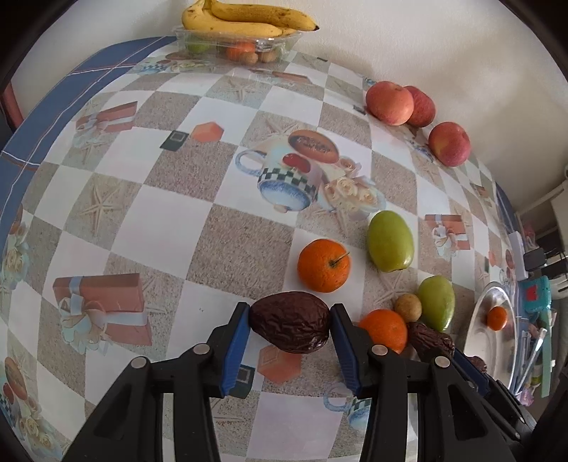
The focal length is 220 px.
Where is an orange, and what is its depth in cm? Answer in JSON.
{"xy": [324, 262], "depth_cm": 13.6}
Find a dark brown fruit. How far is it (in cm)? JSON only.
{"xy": [293, 321], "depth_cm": 10.4}
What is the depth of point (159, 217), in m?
0.143
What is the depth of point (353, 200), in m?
0.192
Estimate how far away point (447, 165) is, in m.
0.275
